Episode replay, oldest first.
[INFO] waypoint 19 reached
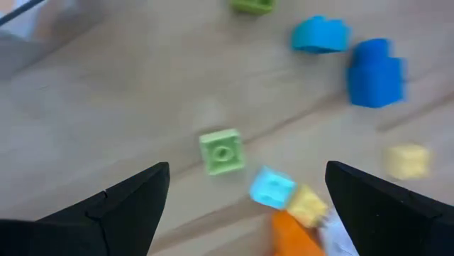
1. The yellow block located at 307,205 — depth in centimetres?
23.1 cm.
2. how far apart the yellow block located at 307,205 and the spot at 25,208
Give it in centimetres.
26.0 cm.
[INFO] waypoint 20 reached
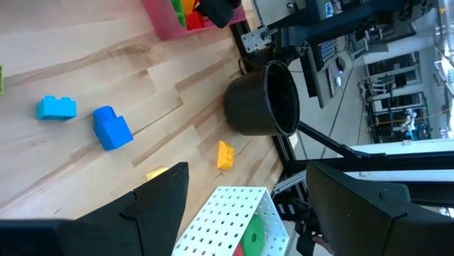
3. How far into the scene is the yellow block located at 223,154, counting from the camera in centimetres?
51.7 cm.
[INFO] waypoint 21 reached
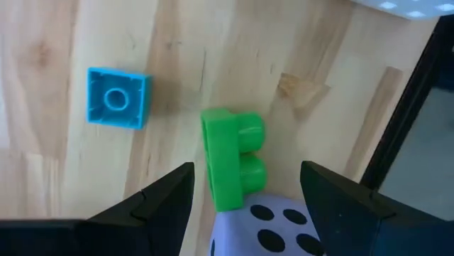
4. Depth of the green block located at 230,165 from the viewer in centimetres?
14.1 cm.
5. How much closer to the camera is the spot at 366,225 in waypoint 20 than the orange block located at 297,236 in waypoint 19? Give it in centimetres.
15.7 cm.
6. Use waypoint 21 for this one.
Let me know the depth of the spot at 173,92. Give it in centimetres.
15.6 cm.
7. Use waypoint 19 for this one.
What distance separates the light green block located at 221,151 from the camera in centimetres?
20.0 cm.
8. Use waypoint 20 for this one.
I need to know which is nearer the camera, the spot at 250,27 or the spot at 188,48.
The spot at 188,48.
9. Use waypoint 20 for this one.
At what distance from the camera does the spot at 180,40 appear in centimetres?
47.6 cm.
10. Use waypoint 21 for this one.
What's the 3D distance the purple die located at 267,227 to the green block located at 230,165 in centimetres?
4.6 cm.
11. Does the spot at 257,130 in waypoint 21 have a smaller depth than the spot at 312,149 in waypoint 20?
Yep.
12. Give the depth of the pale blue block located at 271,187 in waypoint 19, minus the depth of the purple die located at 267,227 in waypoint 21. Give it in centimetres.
7.5 cm.
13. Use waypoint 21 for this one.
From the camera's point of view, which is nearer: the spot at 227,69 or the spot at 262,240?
The spot at 262,240.
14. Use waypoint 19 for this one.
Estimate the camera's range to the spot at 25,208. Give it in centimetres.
20.0 cm.
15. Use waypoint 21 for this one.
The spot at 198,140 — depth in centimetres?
16.8 cm.
